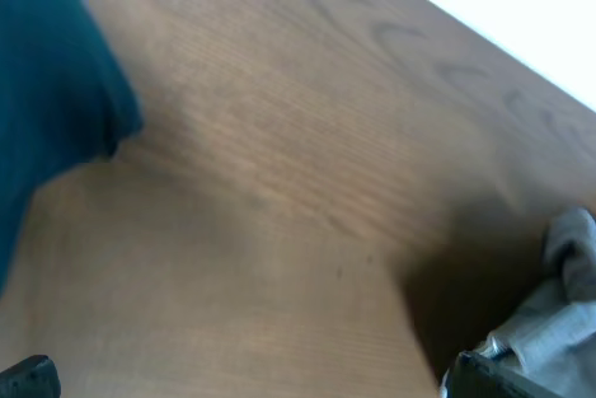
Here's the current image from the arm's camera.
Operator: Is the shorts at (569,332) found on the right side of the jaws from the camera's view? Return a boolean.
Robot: True
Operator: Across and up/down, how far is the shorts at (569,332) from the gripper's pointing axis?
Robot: Right 0.238m, down 0.133m.
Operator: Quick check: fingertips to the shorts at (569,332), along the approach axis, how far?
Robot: 0.172m.
